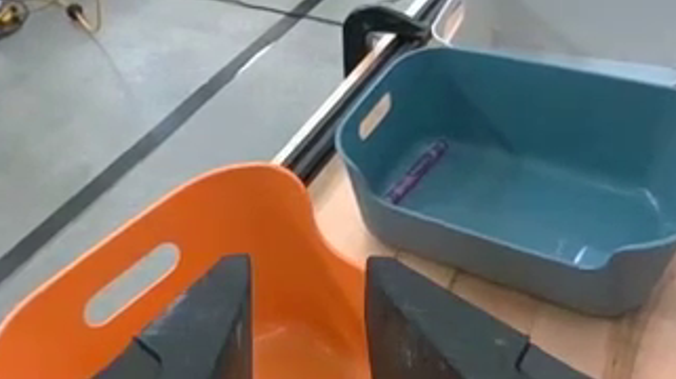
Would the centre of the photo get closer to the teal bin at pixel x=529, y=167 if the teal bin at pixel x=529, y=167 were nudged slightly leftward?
yes
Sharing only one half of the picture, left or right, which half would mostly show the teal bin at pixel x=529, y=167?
right
